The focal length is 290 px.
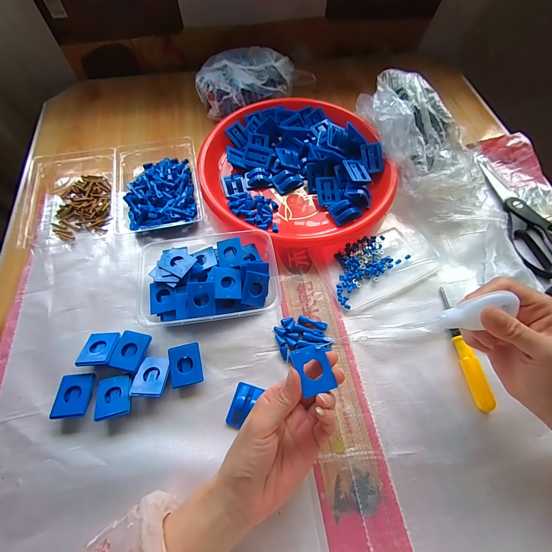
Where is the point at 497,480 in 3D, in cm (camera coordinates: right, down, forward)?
(22.6, 20.8, 29.3)

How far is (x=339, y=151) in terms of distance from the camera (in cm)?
44.8

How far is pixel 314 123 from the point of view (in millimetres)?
496

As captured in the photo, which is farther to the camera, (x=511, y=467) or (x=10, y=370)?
(x=10, y=370)

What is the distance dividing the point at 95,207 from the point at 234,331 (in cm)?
28.8

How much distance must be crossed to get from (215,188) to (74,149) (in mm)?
273

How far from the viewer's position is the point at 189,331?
0.361 m

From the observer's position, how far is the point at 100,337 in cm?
34.2

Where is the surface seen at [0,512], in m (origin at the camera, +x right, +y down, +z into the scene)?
(-0.262, 0.225, 0.273)

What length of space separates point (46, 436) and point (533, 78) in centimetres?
202.5

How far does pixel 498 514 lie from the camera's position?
0.923 ft

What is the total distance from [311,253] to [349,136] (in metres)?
0.200

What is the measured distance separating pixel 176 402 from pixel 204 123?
18.78 inches

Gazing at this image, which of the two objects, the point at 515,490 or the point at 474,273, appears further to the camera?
the point at 474,273

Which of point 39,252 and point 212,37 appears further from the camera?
point 212,37

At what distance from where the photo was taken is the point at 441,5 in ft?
2.062

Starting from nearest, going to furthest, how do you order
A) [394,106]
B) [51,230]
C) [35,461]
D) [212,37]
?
[35,461]
[394,106]
[51,230]
[212,37]

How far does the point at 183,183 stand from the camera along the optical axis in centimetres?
44.1

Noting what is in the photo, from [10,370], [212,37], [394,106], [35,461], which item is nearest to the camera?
[35,461]

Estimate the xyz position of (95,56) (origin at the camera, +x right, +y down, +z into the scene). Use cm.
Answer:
(-36.2, -43.9, 57.6)

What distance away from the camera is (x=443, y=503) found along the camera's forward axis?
0.284 m

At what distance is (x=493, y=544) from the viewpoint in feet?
0.890

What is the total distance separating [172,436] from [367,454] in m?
0.205
